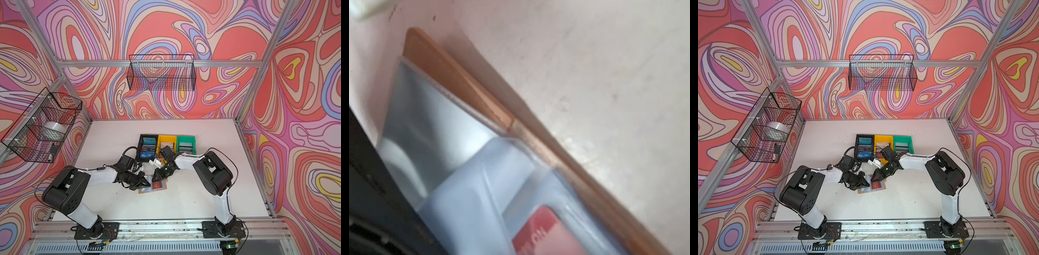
distance camera pixel column 354, row 252
Options: 0.048 meters | 0.104 meters | 0.223 meters | 0.480 meters
Answer: 0.104 meters
Pixel column 467, row 105 is how far from the camera?
Options: 0.792 meters | 0.203 meters | 0.401 meters | 0.103 meters
Answer: 0.103 meters
Estimate the distance that separates pixel column 443, row 182 and pixel column 679, row 38.
Options: 0.083 meters | 0.022 meters | 0.043 meters
Answer: 0.083 meters
Which sits in front relative to the camera, pixel column 640, row 112 or pixel column 443, row 182?
Options: pixel column 640, row 112 | pixel column 443, row 182
Answer: pixel column 640, row 112
